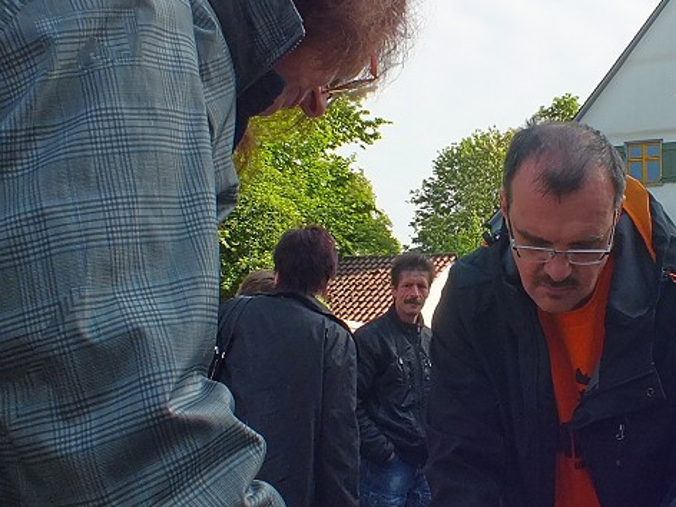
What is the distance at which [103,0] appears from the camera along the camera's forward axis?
3.41ft

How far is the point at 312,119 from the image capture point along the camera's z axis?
5.36ft

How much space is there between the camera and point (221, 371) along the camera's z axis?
5.32 meters

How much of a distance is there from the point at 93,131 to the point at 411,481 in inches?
219

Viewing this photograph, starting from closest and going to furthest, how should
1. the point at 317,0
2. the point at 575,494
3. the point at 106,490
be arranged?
the point at 106,490 < the point at 317,0 < the point at 575,494

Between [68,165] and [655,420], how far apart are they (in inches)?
62.3

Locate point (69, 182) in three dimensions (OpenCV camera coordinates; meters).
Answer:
(-0.21, -0.06, 0.98)

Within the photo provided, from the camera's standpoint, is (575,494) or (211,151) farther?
(575,494)

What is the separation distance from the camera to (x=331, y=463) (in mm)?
5290

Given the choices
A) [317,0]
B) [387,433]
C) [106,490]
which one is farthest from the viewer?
[387,433]

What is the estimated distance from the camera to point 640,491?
7.54 ft

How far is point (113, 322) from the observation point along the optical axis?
0.97m

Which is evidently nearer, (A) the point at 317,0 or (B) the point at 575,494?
(A) the point at 317,0

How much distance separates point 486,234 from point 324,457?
298cm

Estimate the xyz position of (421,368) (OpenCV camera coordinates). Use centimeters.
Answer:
(45, 61, 636)

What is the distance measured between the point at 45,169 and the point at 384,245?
55854 millimetres

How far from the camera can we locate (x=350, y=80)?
1519 mm

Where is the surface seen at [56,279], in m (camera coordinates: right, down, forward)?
(-0.22, 0.02, 0.96)

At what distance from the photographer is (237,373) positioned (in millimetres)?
5213

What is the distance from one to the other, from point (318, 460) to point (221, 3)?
13.9 ft

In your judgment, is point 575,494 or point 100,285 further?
point 575,494

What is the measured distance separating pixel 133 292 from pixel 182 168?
0.12 m

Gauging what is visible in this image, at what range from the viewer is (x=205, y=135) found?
110 cm
